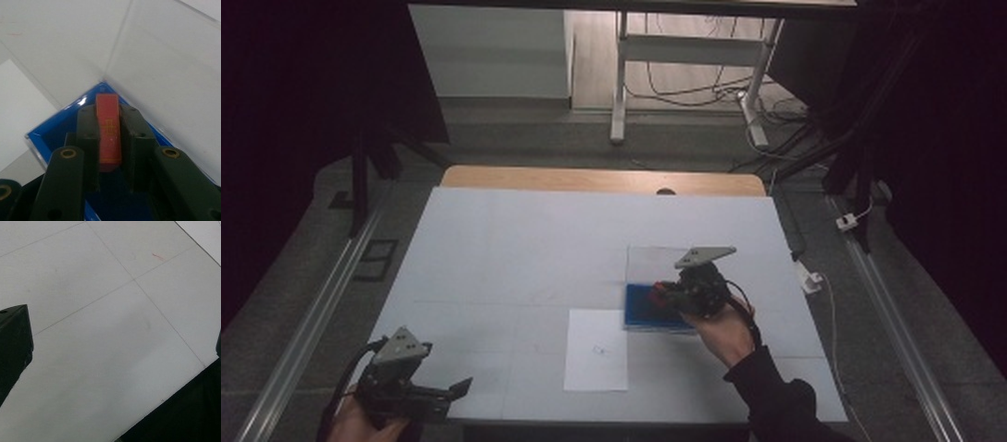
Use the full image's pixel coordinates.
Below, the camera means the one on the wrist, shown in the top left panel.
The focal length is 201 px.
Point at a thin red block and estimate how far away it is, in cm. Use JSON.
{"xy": [109, 132], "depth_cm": 9.3}
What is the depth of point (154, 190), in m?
0.071
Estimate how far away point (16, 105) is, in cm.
19.8
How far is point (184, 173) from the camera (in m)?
0.060
